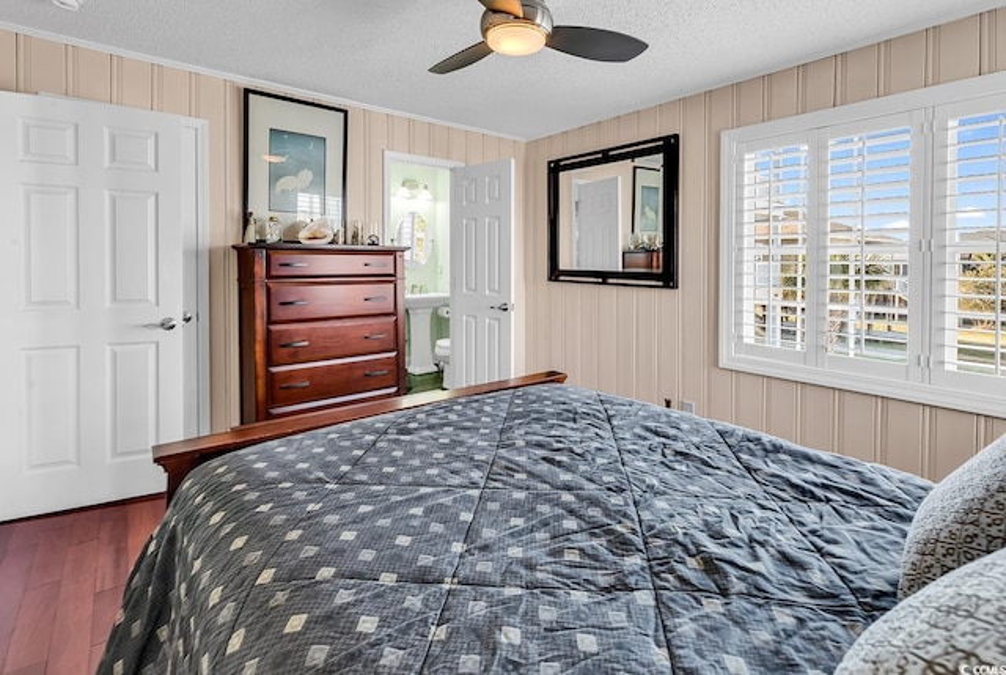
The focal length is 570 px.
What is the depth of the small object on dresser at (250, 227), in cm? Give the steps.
Edges: (253, 211), (249, 244)
Real span ≈ 20.5 cm
Span in pixels = √((253 - 249)² + (244 - 211)²) = 33 px
Distance from the camera = focal length × real span / span in pixels = 570 × 20.5 / 33 = 354.1 cm
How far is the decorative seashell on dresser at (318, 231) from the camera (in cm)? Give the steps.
Edges: (298, 233), (334, 233)
Real span ≈ 23.2 cm
Span in pixels = 334 - 298 = 36 px
Distance from the camera = focal length × real span / span in pixels = 570 × 23.2 / 36 = 367.3 cm
